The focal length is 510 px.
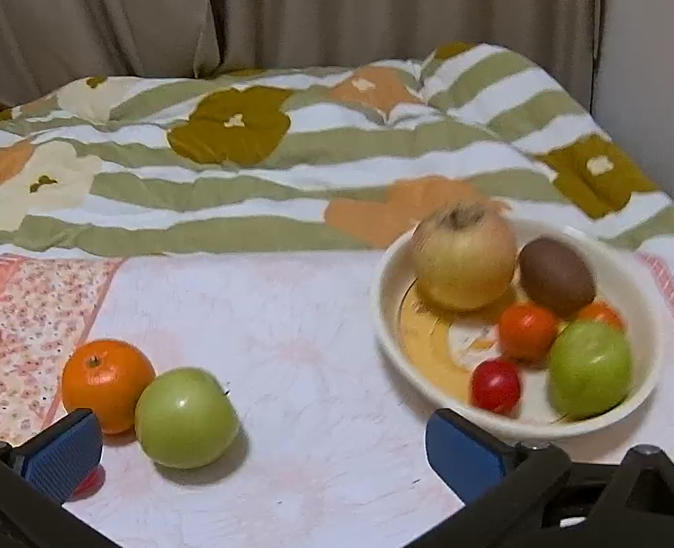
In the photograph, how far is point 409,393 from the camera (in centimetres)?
30.8

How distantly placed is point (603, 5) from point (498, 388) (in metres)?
1.36

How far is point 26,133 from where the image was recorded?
1.16 metres

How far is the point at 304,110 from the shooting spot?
0.94 metres

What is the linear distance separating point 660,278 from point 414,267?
22.8 cm

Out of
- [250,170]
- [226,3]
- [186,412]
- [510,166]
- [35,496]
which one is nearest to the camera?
[35,496]

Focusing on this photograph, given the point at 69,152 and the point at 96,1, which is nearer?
the point at 69,152

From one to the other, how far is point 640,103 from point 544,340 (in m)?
1.13

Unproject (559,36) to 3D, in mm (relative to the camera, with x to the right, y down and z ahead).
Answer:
(658, -671, 1282)

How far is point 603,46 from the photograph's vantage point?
3.995ft

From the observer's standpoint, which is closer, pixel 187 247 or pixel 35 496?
pixel 35 496

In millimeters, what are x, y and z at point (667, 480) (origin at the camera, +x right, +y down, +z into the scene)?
(59, 34, 72)

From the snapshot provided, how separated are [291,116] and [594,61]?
955mm

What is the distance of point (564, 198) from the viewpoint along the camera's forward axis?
0.78 metres

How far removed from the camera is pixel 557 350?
0.908 feet

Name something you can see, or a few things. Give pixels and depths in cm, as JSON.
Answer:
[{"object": "kiwi", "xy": [556, 274], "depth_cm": 33.7}, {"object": "loose green apple", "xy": [185, 417], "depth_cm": 24.5}, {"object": "yellow apple", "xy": [464, 257], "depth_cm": 31.7}, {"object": "rumpled flowered quilt", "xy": [225, 161], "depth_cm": 94.4}, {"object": "white bowl", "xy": [391, 342], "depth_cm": 29.3}]

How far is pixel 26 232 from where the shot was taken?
0.78 metres

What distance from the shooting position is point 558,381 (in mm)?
271
